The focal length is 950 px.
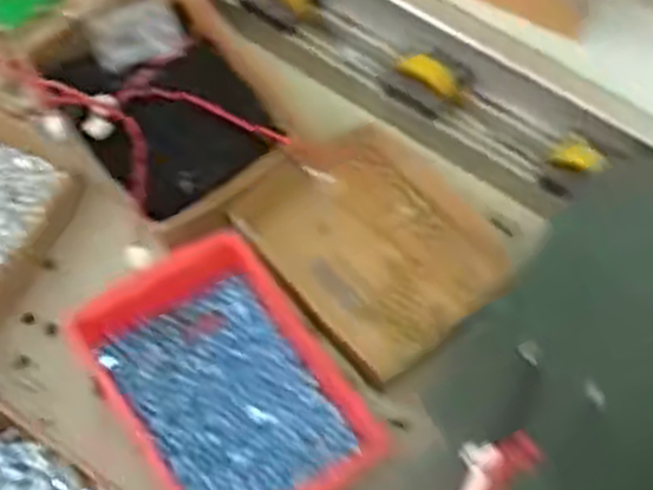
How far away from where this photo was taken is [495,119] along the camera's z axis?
29.21 inches

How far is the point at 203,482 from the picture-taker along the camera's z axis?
63.5 centimetres

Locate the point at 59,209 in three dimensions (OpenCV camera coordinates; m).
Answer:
(-0.195, -0.026, 0.718)

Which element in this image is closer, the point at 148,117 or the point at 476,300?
the point at 476,300

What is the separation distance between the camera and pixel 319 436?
643 mm

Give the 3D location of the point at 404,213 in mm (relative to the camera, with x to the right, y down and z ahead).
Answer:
(62, -25, 742)

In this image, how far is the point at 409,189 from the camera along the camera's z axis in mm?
750

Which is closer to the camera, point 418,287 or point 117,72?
point 418,287

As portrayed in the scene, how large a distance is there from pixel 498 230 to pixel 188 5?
317 millimetres

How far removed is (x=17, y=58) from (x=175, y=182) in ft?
0.563

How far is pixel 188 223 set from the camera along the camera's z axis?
70.3cm

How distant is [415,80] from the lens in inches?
29.78

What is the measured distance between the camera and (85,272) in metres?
0.716

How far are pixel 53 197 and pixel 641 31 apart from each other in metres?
0.464

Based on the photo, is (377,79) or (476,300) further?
(377,79)

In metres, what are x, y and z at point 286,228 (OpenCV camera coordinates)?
(-0.030, -0.013, 0.740)

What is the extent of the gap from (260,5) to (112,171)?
0.636 ft

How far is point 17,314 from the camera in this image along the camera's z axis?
71.4 centimetres

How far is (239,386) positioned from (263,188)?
14.6 cm

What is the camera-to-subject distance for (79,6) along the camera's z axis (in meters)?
0.826

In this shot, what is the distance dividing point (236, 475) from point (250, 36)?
36.7cm
